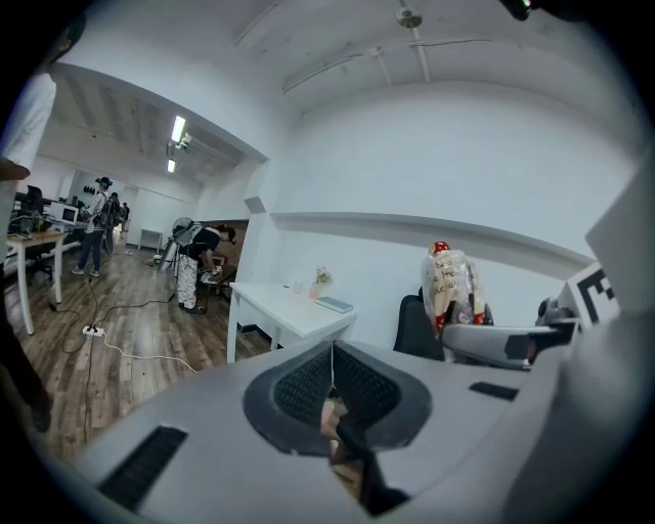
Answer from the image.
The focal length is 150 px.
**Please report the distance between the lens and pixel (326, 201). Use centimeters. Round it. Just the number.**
124

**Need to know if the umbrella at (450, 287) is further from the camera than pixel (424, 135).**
No.

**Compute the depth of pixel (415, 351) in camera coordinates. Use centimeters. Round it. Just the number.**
75

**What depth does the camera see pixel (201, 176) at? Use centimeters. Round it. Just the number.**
413

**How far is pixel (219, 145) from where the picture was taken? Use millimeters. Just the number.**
2426

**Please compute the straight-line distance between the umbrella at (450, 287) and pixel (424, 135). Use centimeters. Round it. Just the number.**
136

